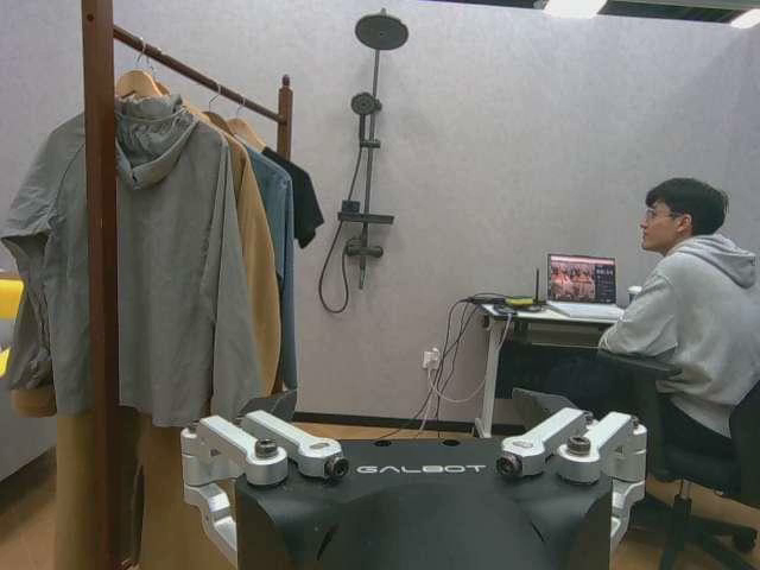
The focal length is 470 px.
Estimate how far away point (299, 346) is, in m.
2.500
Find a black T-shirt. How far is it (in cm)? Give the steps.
Location: (306, 214)
Edges: (283, 158), (314, 237)
Apparent size = √((314 − 283)² + (237 − 158)²) = 85 px
Physical size ≈ 24.6 cm
Depth = focal length × physical size / apparent size = 470 × 24.6 / 85 = 136.0 cm
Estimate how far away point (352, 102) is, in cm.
215.2
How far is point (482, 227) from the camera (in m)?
2.433
